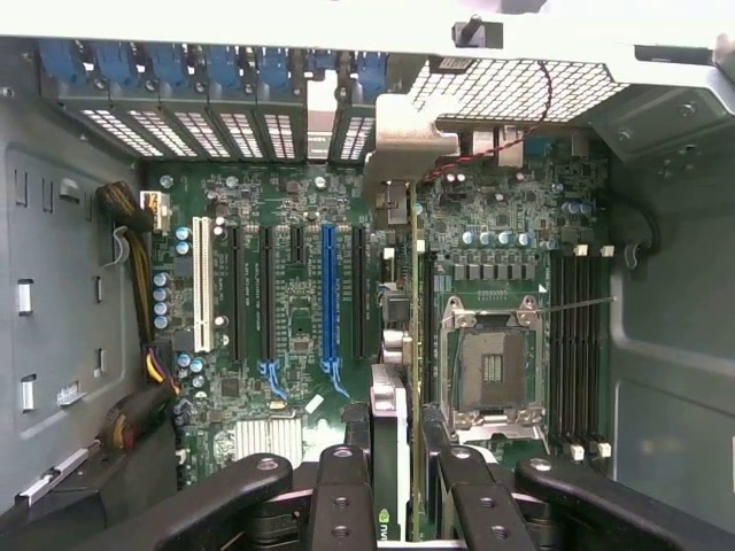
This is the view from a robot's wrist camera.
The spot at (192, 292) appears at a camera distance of 29.6 centimetres.
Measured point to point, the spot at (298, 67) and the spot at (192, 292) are 16.5 centimetres apart.
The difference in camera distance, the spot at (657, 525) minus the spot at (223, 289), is -22.0 centimetres.
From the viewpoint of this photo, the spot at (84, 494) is 18.3 centimetres away.
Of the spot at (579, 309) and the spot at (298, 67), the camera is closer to the spot at (298, 67).
